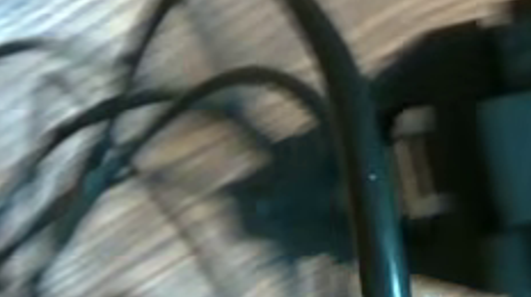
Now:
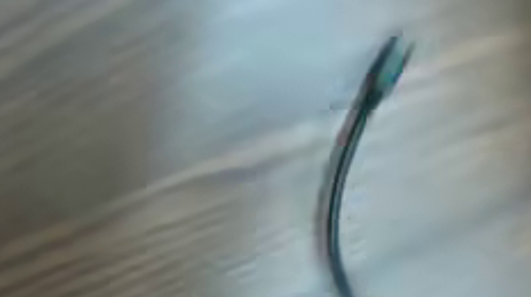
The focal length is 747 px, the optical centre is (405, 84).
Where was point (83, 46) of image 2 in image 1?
out of view
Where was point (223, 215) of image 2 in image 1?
out of view
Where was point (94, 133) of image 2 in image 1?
out of view
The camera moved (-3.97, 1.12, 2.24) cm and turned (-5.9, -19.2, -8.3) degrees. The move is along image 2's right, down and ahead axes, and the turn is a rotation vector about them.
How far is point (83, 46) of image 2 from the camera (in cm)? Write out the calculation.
In image 1: out of view, so can't triangulate
Depth by eye ≈ 30.2 cm
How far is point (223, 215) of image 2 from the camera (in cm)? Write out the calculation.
In image 1: out of view, so can't triangulate
Depth by eye ≈ 32.0 cm
